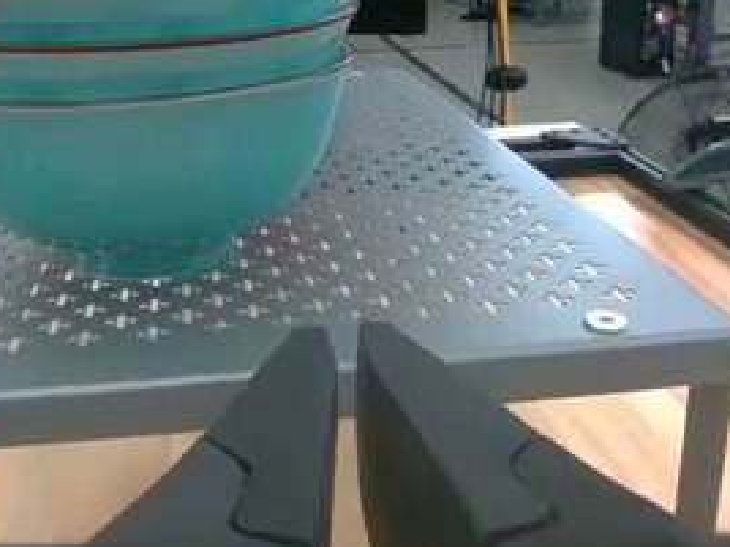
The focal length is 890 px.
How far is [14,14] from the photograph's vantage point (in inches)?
6.63

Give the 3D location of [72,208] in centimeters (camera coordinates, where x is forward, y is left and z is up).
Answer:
(19.6, 6.7, 1.5)

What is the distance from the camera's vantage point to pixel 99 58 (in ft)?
0.569

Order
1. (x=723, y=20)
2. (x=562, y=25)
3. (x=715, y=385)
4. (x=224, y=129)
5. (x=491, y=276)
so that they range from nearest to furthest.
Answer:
(x=224, y=129), (x=715, y=385), (x=491, y=276), (x=723, y=20), (x=562, y=25)

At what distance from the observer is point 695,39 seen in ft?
16.583

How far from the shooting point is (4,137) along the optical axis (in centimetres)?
18.7

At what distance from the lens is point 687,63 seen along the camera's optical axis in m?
5.063

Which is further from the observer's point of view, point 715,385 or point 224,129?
point 715,385

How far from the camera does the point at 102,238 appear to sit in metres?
0.203

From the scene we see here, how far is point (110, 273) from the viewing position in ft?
0.753

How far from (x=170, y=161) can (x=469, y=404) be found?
0.408 feet

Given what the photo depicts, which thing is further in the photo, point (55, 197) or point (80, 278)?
point (80, 278)

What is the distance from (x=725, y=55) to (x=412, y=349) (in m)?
5.446

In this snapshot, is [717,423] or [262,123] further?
[717,423]

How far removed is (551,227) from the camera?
0.903 ft

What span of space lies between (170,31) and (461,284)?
0.103 meters

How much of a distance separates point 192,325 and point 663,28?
209.86 inches

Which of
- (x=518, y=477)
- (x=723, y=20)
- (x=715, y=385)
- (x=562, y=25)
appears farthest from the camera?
(x=562, y=25)

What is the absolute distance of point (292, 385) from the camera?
0.281ft

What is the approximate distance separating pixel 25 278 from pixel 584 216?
16.5 cm

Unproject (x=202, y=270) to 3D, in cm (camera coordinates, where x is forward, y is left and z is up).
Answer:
(23.6, 4.4, 0.1)

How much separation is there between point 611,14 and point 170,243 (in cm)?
550.1

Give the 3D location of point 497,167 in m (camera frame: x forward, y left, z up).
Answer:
(0.328, -0.047, 0.039)
